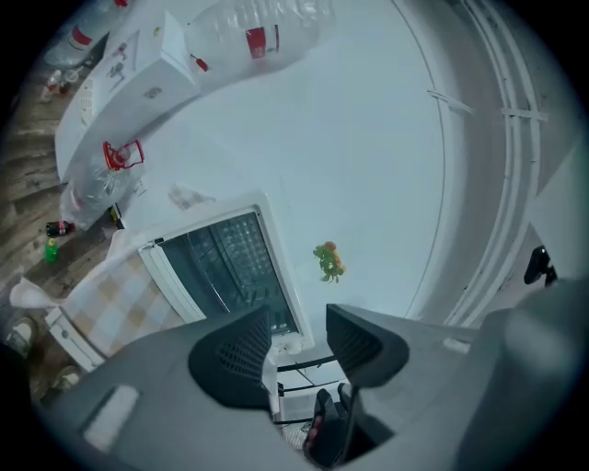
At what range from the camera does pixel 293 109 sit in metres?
0.408

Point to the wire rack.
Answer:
(233, 251)

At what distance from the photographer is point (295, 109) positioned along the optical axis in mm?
409
